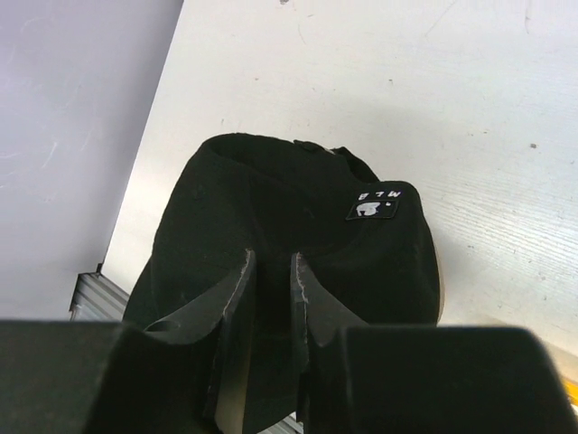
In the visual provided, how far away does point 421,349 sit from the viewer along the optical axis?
3.2 cm

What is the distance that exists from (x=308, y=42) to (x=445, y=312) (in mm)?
474

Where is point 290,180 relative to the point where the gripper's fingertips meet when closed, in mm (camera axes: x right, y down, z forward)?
(7, -40, 48)

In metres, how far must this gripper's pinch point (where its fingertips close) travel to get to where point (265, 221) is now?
0.03

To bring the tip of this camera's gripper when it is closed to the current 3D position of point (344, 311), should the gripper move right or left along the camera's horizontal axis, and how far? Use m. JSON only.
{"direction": "right", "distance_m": 0.020}

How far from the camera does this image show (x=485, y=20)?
46.2cm

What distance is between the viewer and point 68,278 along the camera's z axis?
0.82m

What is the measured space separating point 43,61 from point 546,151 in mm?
807

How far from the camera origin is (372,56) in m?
0.54

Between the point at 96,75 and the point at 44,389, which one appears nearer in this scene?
the point at 44,389

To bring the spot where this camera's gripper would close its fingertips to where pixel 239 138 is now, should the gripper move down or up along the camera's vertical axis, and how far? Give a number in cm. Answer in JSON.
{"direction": "up", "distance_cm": 6.6}

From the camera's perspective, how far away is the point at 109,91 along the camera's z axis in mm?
745

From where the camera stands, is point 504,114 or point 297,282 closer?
point 297,282

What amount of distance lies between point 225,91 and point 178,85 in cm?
13.6

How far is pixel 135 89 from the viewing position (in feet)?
2.59

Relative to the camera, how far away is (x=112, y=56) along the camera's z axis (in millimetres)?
722

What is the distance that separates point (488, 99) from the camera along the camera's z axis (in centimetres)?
45.3

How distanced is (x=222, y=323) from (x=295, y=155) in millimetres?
143

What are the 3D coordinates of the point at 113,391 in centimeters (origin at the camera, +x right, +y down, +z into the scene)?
(-1.7, 1.6, 3.4)

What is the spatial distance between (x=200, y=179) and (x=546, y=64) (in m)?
0.46

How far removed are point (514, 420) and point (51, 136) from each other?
2.749 feet

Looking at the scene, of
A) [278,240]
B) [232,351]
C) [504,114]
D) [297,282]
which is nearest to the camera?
[232,351]

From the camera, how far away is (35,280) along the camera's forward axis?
763mm

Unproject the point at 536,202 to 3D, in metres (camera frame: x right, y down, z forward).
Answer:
(0.295, -0.023, 0.419)

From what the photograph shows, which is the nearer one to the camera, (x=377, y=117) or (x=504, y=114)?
(x=504, y=114)

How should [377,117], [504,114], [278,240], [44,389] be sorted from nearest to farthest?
[44,389] → [278,240] → [504,114] → [377,117]

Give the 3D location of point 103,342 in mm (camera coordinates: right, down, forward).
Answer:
(-17, 11, 33)
